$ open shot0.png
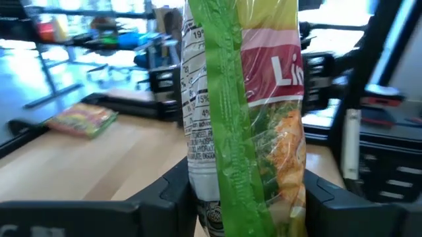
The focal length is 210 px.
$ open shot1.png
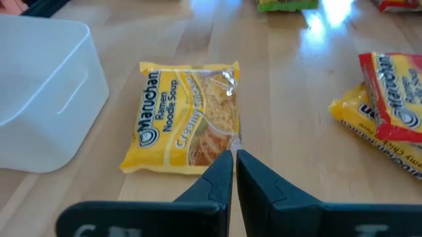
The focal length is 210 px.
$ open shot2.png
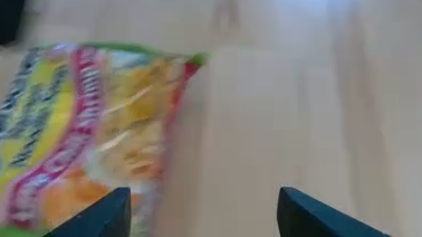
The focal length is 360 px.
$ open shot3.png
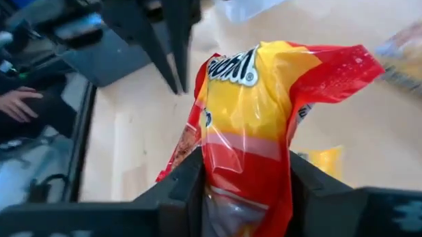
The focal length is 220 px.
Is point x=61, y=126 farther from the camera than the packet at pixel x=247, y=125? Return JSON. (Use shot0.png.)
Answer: {"result": true}
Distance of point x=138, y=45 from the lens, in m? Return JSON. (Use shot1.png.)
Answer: {"result_m": 0.340}
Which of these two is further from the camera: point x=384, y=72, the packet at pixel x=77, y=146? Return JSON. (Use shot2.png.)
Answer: {"result": "point x=384, y=72"}
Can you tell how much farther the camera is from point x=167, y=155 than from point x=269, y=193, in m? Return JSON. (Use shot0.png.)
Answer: {"result_m": 0.434}
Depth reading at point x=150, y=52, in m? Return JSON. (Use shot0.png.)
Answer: {"result_m": 2.209}
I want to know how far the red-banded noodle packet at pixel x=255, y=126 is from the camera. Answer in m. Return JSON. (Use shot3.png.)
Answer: {"result_m": 0.074}
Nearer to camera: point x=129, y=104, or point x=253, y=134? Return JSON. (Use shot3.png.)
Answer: {"result": "point x=253, y=134"}
